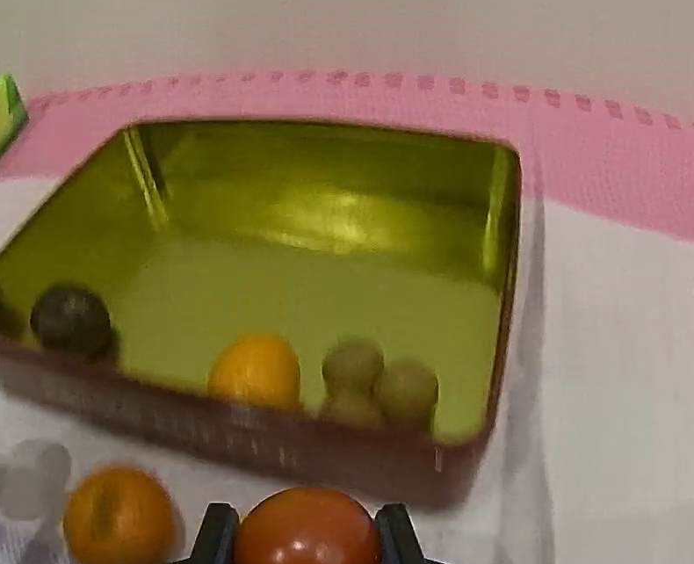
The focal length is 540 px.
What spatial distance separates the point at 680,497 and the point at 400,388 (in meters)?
0.126

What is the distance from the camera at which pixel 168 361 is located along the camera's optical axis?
24.0 centimetres

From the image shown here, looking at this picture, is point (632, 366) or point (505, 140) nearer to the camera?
point (632, 366)

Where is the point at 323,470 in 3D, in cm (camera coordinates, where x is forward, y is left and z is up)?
(18.1, 0.8, -6.6)

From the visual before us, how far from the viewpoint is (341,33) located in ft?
1.401

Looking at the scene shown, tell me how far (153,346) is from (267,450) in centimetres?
9.5

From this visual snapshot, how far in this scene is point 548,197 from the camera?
0.313 m

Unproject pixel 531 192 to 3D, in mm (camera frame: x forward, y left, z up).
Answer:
(318, -113, 57)

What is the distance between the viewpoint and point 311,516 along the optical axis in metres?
0.101

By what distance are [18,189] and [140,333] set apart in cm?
23.1

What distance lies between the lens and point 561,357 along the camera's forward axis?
0.747 ft

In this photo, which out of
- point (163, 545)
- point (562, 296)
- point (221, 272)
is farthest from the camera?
point (221, 272)

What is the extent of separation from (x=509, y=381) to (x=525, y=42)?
0.303 metres

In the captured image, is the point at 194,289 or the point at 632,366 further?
the point at 194,289

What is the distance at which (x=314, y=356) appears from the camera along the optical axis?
237 millimetres

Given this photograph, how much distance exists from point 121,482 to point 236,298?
0.395 feet

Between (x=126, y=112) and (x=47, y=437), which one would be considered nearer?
(x=47, y=437)

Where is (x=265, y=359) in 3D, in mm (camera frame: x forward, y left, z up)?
(196, 30, -28)

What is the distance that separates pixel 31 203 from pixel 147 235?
5.16 inches

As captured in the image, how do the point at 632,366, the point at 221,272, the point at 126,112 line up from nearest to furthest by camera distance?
the point at 632,366
the point at 221,272
the point at 126,112

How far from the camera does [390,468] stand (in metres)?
0.168

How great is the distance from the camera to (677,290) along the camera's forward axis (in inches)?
10.11

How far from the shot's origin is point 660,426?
0.658 ft
